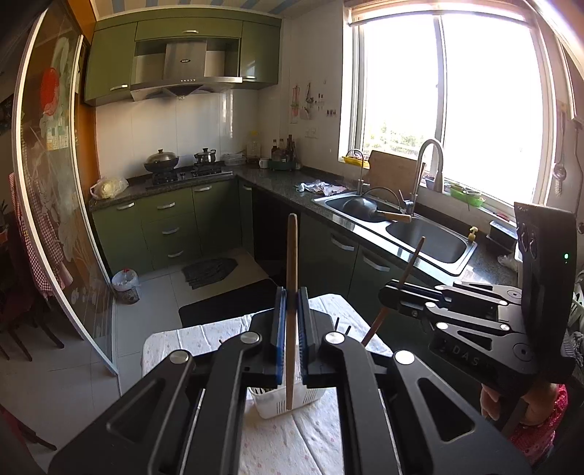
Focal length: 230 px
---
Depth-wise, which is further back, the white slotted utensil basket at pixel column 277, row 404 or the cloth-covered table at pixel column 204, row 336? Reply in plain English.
Between the white slotted utensil basket at pixel column 277, row 404 and the cloth-covered table at pixel column 204, row 336, the object deeper in the scene is the cloth-covered table.
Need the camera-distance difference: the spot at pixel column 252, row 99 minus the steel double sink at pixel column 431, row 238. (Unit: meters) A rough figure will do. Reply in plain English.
The additional distance from the camera to the spot at pixel column 252, row 99, beyond the steel double sink at pixel column 431, row 238, is 1.09 m.
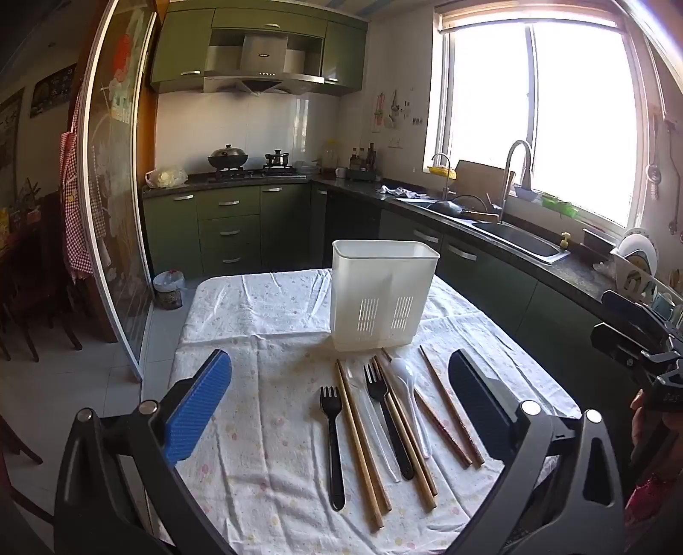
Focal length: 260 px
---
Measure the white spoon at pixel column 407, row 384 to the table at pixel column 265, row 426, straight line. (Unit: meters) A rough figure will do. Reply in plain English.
The distance from the white spoon at pixel column 407, row 384 to the table at pixel column 265, row 426 is 0.19 m.
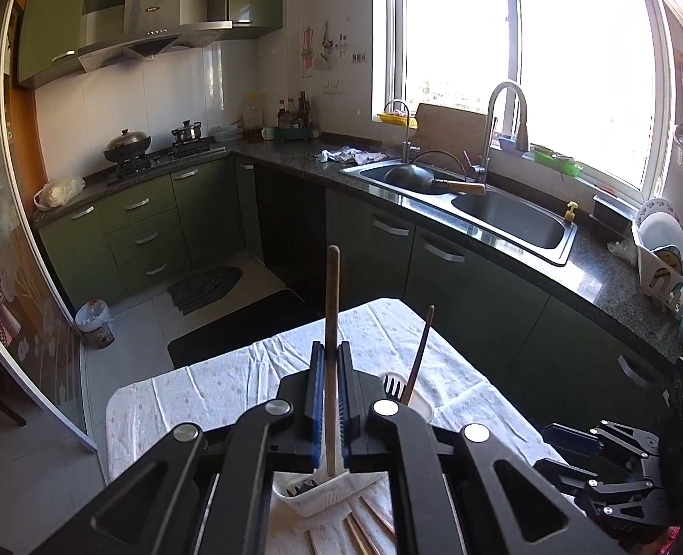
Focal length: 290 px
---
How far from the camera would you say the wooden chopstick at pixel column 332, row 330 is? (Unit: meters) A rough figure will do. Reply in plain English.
From the look of it, the wooden chopstick at pixel column 332, row 330 is 0.12 m from the camera.
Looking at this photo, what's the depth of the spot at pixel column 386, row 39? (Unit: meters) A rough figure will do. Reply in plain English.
In camera coordinates, the spot at pixel column 386, row 39 has a depth of 1.15 m.
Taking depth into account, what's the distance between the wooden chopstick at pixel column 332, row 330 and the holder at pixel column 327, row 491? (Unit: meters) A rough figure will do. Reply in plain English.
The Euclidean distance from the wooden chopstick at pixel column 332, row 330 to the holder at pixel column 327, row 491 measures 0.16 m.
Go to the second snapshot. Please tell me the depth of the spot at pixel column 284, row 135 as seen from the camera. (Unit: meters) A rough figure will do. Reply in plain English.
The spot at pixel column 284, row 135 sits 2.12 m from the camera.
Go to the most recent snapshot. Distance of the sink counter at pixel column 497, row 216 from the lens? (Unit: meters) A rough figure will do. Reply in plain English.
The estimated depth of the sink counter at pixel column 497, row 216 from the camera is 0.95 m.
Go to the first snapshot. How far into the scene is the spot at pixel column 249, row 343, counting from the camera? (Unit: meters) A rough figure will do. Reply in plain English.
In camera coordinates, the spot at pixel column 249, row 343 has a depth of 0.08 m.
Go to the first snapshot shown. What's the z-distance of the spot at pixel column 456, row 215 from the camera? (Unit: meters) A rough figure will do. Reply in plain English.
Relative to the camera, the spot at pixel column 456, row 215 sits at a depth of 0.95 m.
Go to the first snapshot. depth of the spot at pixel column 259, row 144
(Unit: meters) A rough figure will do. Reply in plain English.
The distance between the lens and the spot at pixel column 259, row 144 is 2.25 m.
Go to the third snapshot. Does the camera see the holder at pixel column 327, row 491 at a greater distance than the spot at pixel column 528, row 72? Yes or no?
No.
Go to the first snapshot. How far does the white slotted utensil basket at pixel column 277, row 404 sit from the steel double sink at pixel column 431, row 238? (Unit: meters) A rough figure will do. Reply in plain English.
The segment joining the steel double sink at pixel column 431, row 238 and the white slotted utensil basket at pixel column 277, row 404 has a length of 1.02 m.
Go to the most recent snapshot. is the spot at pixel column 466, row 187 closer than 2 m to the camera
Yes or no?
Yes.
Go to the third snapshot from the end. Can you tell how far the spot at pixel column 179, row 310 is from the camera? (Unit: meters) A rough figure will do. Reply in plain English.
Along the camera's viewing axis, the spot at pixel column 179, row 310 is 1.45 m out.
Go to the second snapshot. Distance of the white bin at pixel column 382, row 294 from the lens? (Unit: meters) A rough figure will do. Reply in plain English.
The camera is separated from the white bin at pixel column 382, row 294 by 0.35 m.
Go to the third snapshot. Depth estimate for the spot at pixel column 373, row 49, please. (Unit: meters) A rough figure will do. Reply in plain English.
Measured from the camera, the spot at pixel column 373, row 49 is 1.16 m away.
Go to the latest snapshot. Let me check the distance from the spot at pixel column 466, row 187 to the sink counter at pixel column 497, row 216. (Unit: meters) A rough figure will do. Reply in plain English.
The estimated distance from the sink counter at pixel column 497, row 216 to the spot at pixel column 466, row 187 is 0.21 m.
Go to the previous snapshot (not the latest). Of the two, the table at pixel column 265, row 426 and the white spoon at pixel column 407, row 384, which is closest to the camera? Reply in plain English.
Between the white spoon at pixel column 407, row 384 and the table at pixel column 265, row 426, the nearer to the camera turns out to be the table.
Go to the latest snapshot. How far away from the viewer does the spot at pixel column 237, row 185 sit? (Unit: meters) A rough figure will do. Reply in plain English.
Along the camera's viewing axis, the spot at pixel column 237, row 185 is 1.65 m out.
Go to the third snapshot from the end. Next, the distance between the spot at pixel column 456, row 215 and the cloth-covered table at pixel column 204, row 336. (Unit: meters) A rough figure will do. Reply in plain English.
A string stretched from the spot at pixel column 456, row 215 to the cloth-covered table at pixel column 204, row 336 would measure 1.24 m.
